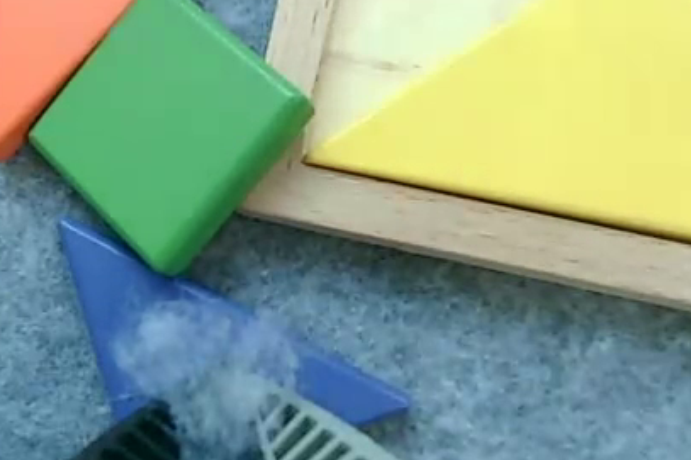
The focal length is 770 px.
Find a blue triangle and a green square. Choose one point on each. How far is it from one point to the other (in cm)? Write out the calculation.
Blue triangle: pixel (116, 284), depth ≈ 12.4 cm
Green square: pixel (174, 119), depth ≈ 11.9 cm
Offset across the image ≈ 2.8 cm
Depth offset = 12.4 - 11.9 = 0.5 cm
Straight-line distance = √(offset across the image² + depth offset²) = √(2.8² + 0.5²) = 2.8 cm
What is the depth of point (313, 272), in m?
0.131
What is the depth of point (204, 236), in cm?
12.0
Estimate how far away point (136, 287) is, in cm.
12.3
